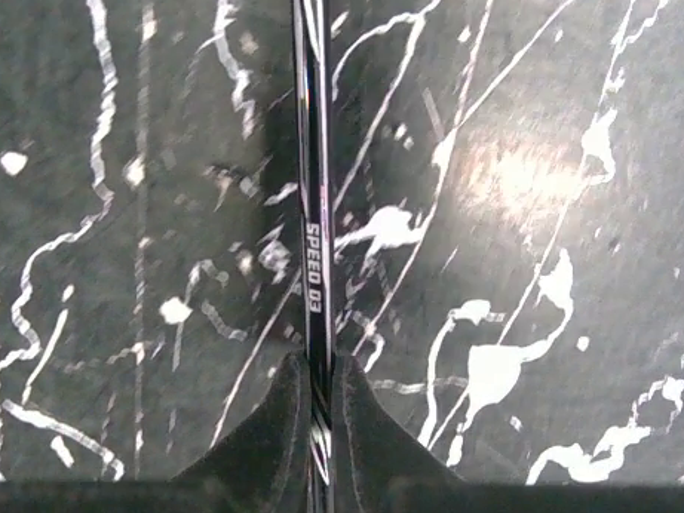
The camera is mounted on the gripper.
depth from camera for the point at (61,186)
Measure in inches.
Roughly 5.5 inches from the viewpoint.
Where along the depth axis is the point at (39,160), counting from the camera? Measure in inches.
About 5.4 inches from the camera.
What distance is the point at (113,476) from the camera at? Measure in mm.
I'd say 186 millimetres.
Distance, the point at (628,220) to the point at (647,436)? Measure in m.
0.066 metres
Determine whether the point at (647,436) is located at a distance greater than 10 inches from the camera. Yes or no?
No
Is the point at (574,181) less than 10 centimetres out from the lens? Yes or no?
No
